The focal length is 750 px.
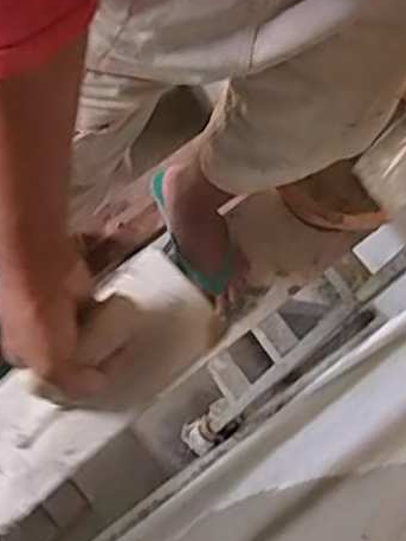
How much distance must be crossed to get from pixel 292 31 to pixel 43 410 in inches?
14.39

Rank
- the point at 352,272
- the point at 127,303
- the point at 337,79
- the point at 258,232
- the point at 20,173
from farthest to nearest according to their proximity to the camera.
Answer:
the point at 352,272 > the point at 258,232 > the point at 337,79 > the point at 127,303 > the point at 20,173

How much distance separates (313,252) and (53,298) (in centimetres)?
78.3

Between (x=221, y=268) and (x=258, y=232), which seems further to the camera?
(x=258, y=232)

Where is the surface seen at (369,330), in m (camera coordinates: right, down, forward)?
(0.521, 0.194, 2.447)

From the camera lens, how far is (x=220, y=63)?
2.018 feet

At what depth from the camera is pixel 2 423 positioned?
0.648m

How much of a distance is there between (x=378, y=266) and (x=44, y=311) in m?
1.163

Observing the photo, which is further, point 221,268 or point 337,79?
point 221,268

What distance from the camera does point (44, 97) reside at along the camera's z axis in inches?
18.68

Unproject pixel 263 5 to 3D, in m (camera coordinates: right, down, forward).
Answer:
(0.044, -0.198, 0.590)

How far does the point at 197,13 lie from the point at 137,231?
2.156 ft

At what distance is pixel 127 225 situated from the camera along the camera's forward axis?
122.1cm

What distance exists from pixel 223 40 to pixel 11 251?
24.2 centimetres

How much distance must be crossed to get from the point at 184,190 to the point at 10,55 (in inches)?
27.37

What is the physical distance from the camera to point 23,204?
494mm

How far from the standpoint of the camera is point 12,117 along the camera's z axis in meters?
0.467

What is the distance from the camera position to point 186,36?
0.594m

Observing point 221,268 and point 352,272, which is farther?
point 352,272

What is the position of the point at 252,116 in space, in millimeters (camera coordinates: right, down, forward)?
(49, -158, 802)

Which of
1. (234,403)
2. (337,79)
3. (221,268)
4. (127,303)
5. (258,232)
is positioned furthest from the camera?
(234,403)

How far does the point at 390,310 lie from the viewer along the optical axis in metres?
2.417

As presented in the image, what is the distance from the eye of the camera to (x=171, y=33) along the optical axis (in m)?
0.590
